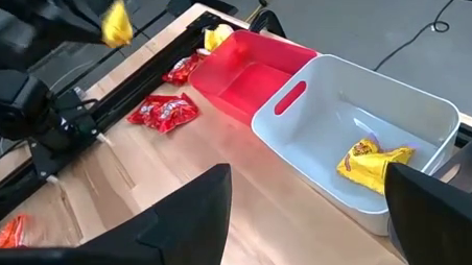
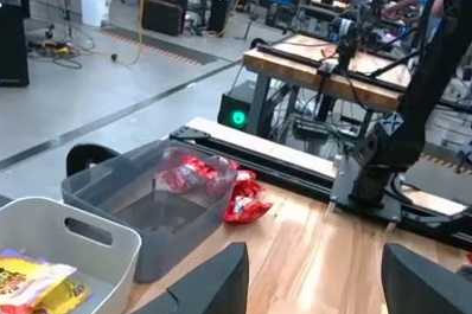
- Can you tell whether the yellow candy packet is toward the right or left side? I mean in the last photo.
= left
